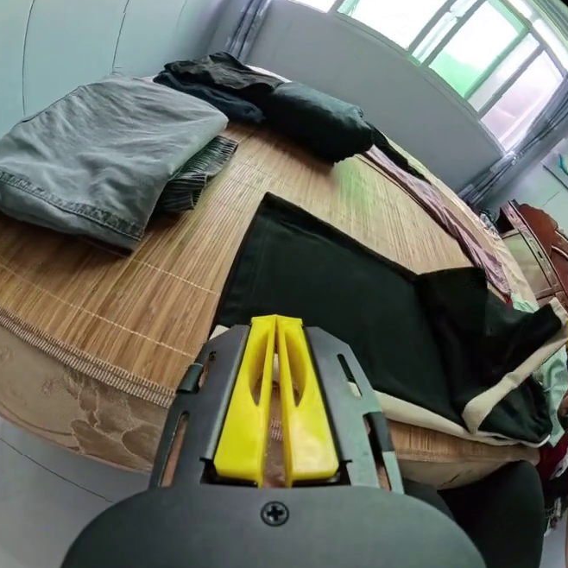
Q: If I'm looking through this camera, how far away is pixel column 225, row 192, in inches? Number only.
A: 14.5
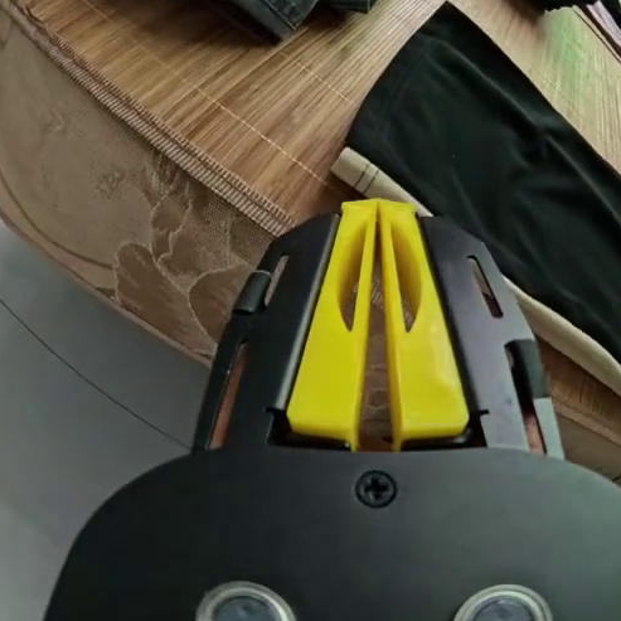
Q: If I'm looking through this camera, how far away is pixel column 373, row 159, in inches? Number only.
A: 8.6
